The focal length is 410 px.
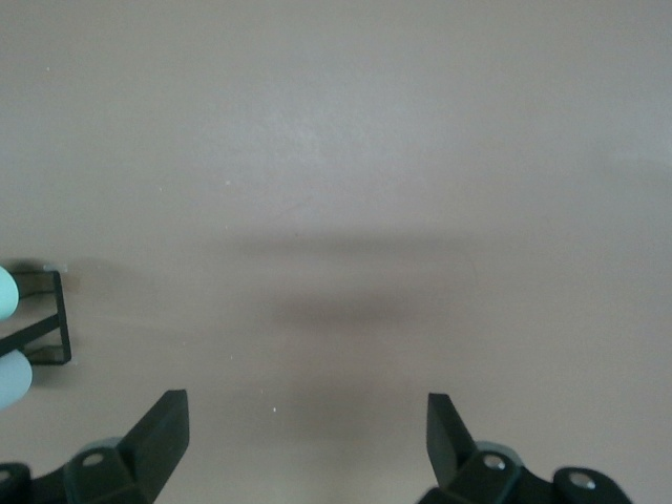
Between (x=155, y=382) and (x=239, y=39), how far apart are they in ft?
1.555

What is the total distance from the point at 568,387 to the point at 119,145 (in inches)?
27.85

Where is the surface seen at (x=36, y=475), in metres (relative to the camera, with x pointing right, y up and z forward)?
(-0.445, -0.326, 0.593)

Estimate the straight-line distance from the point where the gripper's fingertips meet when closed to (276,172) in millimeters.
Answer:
403

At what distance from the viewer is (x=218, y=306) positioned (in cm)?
55.6

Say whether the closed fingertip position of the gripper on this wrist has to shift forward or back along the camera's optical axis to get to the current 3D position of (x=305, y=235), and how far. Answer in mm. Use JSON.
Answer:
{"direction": "forward", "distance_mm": 378}

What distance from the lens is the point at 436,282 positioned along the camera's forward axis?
55.8cm

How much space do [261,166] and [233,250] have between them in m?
0.117

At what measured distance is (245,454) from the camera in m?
0.599

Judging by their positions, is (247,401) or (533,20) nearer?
(533,20)

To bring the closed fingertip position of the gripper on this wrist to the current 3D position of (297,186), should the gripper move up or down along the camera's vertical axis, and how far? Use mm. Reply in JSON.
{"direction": "up", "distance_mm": 147}

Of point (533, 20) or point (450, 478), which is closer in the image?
point (450, 478)

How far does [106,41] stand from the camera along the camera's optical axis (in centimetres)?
49.0

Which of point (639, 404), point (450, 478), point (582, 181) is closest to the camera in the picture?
point (450, 478)

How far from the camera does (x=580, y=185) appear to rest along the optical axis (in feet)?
1.765

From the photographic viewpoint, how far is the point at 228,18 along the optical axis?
1.604 ft

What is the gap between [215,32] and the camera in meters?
0.491

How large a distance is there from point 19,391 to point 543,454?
717mm

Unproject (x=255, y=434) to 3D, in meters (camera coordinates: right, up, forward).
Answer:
(-0.122, -0.265, 0.593)

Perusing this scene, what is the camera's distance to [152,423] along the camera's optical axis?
12.5 centimetres

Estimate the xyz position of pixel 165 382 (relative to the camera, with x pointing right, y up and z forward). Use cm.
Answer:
(-24.7, -18.4, 57.5)

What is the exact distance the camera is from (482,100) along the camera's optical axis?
20.26 inches

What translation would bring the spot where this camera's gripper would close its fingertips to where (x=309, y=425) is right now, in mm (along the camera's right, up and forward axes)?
(-32, -192, 429)

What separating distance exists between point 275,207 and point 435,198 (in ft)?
0.690

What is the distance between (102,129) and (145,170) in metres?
0.071

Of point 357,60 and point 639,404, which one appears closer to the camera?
point 357,60

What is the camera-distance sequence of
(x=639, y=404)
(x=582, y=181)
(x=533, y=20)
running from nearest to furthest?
(x=533, y=20) < (x=582, y=181) < (x=639, y=404)
